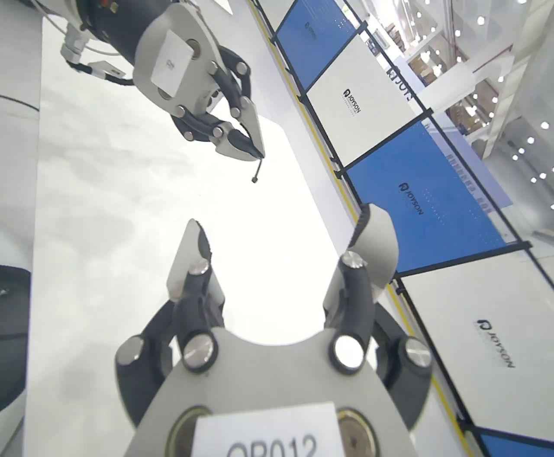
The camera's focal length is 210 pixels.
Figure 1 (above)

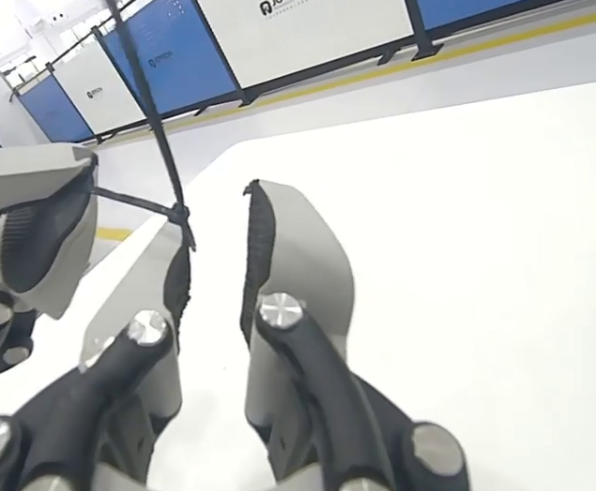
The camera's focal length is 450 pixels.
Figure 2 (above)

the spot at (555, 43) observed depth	6 ft
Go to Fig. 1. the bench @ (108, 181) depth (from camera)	1 ft
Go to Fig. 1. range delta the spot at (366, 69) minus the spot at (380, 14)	-8 ft
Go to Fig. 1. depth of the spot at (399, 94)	7 ft
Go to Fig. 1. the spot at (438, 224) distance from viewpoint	6 ft
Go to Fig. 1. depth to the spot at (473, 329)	6 ft
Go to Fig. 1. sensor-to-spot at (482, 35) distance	14 ft
